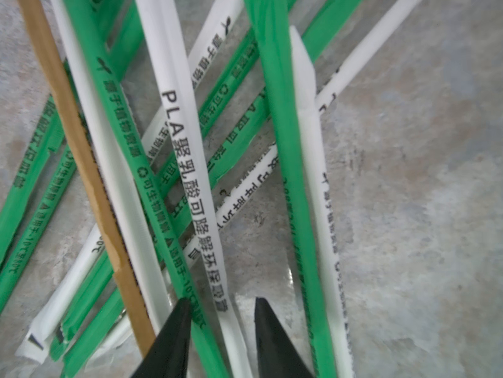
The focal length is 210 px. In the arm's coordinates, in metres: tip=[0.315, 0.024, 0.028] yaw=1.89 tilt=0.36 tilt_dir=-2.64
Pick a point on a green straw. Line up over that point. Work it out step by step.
Green straw: at (111, 93)
Where the gripper would land: (229, 302)
Error right in the picture ≈ -0.045 m
Error up in the picture ≈ 0.086 m
Picture right, in the arm's axes = (cos(yaw), sin(yaw)) = (cos(1.89), sin(1.89)) = (-0.314, 0.949)
Picture up, in the arm's axes = (-sin(yaw), cos(yaw)) = (-0.949, -0.314)
Move = error right · picture right + error up · picture up = -0.045 · (-0.314, 0.949) + 0.086 · (-0.949, -0.314) = (-0.067, -0.070) m
New position = tip + move = (0.315, 0.024) + (-0.067, -0.070) = (0.248, -0.046) m
Length of the move = √((-0.067)² + (-0.070)²) = 0.097 m
Lined up to begin with (within 0.02 m)? 0.097 ≥ 0.02, so no
